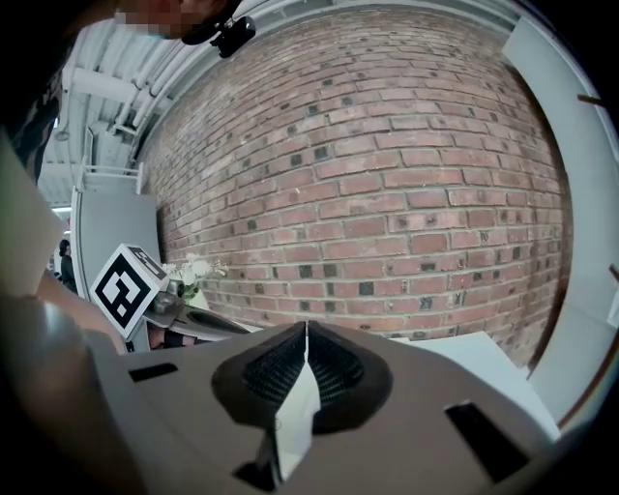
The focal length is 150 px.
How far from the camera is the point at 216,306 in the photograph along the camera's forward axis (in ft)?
2.058

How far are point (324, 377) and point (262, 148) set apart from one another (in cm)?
59.4

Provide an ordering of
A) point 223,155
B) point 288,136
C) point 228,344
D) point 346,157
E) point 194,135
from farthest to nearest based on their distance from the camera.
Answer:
point 194,135, point 223,155, point 288,136, point 346,157, point 228,344

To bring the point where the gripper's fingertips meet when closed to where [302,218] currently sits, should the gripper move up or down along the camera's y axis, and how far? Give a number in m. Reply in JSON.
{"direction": "up", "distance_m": 0.142}

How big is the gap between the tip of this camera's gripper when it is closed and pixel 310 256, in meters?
0.328

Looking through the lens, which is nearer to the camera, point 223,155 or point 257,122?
point 257,122

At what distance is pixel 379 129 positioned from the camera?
0.318 m

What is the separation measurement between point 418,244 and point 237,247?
0.592 metres

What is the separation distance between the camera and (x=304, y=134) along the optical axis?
389 millimetres

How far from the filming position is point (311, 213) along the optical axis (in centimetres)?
41.5

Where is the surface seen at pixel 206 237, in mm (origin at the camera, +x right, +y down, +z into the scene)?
(-463, -52, 585)

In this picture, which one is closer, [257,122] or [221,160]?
[257,122]

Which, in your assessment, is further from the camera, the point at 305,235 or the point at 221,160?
the point at 221,160

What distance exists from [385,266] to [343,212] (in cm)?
18.6

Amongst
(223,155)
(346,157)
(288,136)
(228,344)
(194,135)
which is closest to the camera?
(228,344)

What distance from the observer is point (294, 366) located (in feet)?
0.276

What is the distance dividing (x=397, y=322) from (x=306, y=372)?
0.293 meters

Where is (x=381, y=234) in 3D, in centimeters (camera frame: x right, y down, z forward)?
(19.4, -3.8, 36.0)

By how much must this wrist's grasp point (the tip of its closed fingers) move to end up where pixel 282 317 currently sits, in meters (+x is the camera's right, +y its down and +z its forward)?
(-0.084, 0.196, 0.389)

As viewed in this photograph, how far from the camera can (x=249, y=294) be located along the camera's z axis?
1.756 ft

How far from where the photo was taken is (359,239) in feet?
1.250

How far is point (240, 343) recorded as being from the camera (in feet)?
0.224

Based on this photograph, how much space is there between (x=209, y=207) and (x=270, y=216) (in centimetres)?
33.4

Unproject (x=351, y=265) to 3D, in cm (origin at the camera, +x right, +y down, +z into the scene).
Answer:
(12.1, 4.7, 39.6)

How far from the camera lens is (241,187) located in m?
0.489

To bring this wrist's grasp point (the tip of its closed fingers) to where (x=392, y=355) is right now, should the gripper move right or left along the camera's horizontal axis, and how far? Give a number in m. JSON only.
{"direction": "right", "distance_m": 0.048}

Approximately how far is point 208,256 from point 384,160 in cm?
76.6
